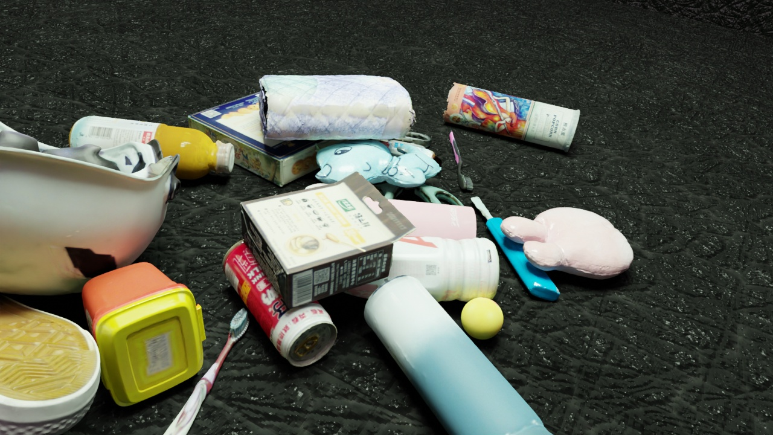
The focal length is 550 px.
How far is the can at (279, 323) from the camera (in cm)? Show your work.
Endpoints: (238, 241), (322, 357)
Actual size: about 13.3 cm
Size in pixels = sqrt((322 - 238)^2 + (357 - 241)^2) = 143 px
Distance = focal length * actual size / size in pixels = 550 * 13.3 / 143 = 51.2 cm
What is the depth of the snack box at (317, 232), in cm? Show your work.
Endpoints: (257, 262), (408, 219)
Actual size: about 14.6 cm
Size in pixels = sqrt((408 - 257)^2 + (262 - 219)^2) = 157 px
Distance = focal length * actual size / size in pixels = 550 * 14.6 / 157 = 51.1 cm
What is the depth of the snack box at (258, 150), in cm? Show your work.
Endpoints: (188, 116), (325, 145)
Actual size: about 20.4 cm
Size in pixels = sqrt((325 - 188)^2 + (145 - 116)^2) = 140 px
Distance = focal length * actual size / size in pixels = 550 * 20.4 / 140 = 80.1 cm
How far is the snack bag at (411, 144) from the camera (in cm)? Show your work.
Endpoints: (379, 140), (441, 163)
Actual size: about 9.7 cm
Size in pixels = sqrt((441 - 379)^2 + (163 - 140)^2) = 66 px
Distance = focal length * actual size / size in pixels = 550 * 9.7 / 66 = 80.8 cm
